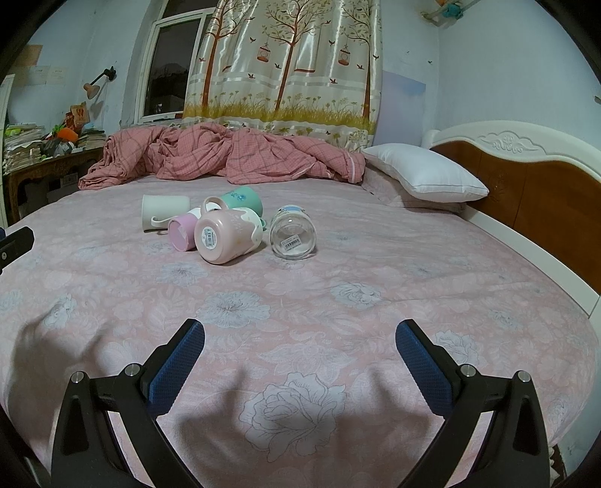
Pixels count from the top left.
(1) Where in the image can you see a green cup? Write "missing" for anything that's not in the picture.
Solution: (242, 199)
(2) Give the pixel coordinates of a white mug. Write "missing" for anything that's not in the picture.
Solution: (165, 210)
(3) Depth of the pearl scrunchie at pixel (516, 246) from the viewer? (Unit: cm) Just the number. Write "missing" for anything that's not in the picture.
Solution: missing
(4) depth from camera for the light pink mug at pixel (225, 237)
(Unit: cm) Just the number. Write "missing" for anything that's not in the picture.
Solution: 32.7
